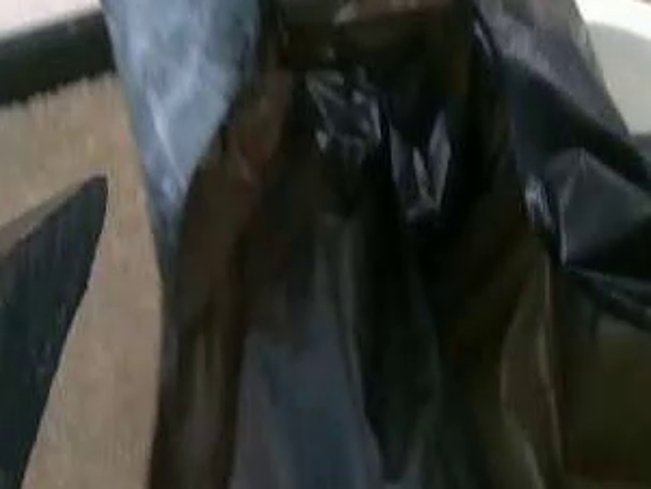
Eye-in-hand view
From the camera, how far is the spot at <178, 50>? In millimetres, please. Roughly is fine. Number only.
201

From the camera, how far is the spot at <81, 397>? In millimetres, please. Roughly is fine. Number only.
459

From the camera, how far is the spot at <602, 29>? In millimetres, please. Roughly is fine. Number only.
269

